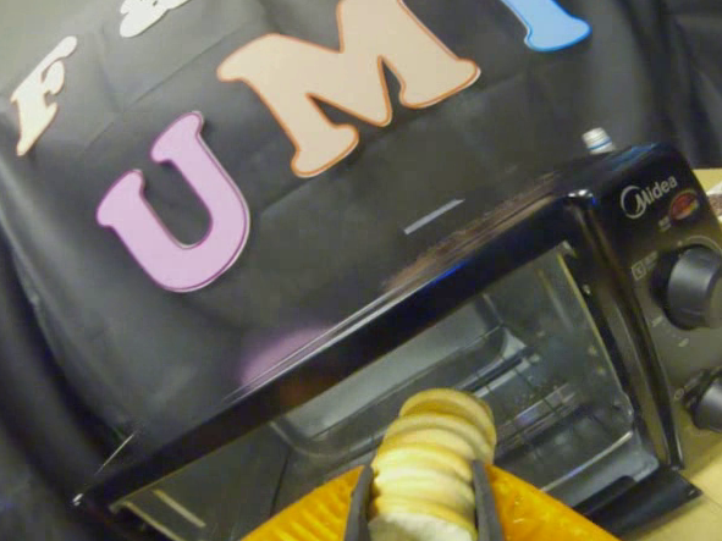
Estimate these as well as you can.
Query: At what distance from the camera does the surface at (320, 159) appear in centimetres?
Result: approx. 59.3 cm
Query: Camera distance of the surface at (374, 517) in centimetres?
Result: approx. 9.8 cm
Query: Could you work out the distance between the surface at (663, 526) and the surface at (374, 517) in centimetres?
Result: approx. 18.2 cm
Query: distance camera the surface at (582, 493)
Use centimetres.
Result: approx. 16.0 cm
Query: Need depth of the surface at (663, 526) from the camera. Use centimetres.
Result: approx. 12.7 cm
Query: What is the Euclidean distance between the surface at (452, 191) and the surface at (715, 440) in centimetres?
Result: approx. 51.6 cm
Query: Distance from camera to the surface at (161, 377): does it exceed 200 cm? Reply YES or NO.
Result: NO
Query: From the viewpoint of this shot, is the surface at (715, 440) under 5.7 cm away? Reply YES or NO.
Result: NO
